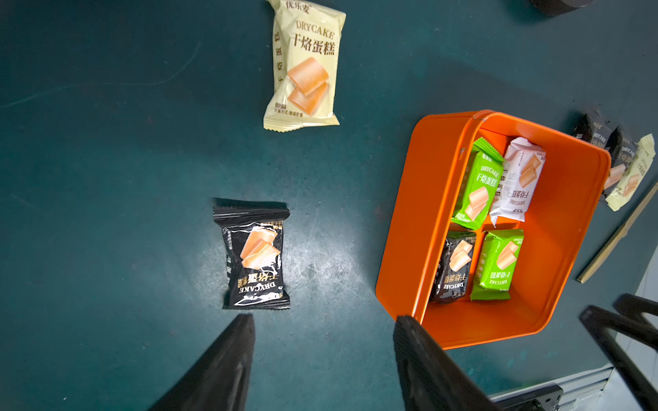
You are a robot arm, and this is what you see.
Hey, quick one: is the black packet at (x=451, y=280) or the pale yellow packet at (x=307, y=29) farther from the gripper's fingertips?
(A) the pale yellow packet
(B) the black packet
B
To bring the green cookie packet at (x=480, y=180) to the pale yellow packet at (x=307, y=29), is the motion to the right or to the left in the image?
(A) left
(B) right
A
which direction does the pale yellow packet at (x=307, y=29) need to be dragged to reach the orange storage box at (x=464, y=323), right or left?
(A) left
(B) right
B
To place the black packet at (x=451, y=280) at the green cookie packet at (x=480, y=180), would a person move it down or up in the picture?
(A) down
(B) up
B
